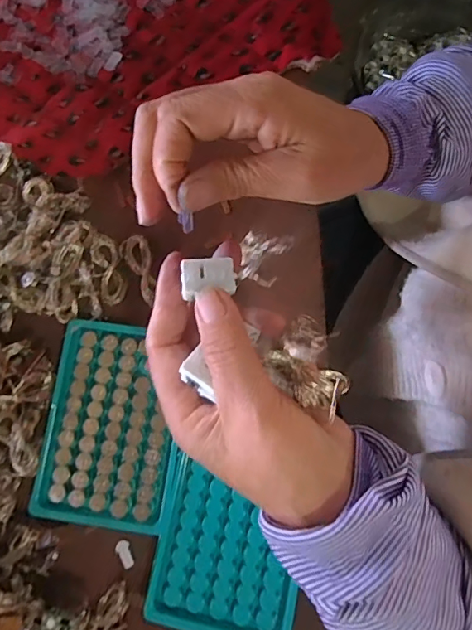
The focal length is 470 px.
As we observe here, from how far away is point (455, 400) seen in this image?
1.011 feet

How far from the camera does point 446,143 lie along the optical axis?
0.807 ft

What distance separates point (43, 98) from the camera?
0.38 metres

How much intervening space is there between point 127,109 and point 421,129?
238 millimetres

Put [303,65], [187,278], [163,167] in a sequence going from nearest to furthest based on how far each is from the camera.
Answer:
1. [163,167]
2. [187,278]
3. [303,65]

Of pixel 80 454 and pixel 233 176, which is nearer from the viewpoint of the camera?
pixel 233 176

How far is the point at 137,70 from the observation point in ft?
1.20

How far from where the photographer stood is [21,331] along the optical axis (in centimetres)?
37.5

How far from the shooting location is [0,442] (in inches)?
14.11

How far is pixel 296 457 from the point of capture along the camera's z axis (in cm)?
22.7

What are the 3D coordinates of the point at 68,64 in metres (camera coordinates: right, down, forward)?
(-0.140, -0.214, 0.372)

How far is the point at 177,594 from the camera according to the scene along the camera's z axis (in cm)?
35.7

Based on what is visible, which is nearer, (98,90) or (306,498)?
(306,498)

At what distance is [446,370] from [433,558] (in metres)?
0.12

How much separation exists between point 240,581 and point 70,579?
0.384ft

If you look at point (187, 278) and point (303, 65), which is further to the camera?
point (303, 65)

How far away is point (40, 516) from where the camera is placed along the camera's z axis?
36.7 cm

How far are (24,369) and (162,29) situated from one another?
0.29 meters

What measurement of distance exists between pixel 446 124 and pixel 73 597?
394 millimetres

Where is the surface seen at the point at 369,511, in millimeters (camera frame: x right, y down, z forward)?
(60, 82, 221)

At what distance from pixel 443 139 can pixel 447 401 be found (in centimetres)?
17.3

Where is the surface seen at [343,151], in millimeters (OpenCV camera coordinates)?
(54, -84, 217)

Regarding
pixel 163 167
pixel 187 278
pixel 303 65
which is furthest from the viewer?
pixel 303 65
